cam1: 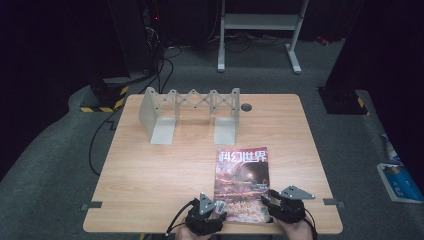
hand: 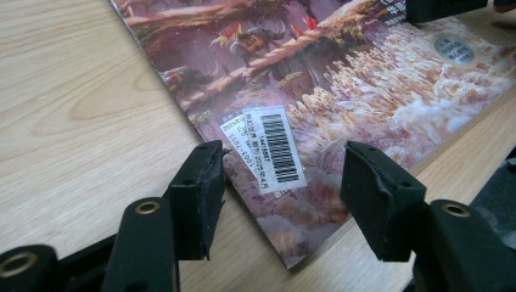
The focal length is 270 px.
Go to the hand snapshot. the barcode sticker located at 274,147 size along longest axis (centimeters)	3
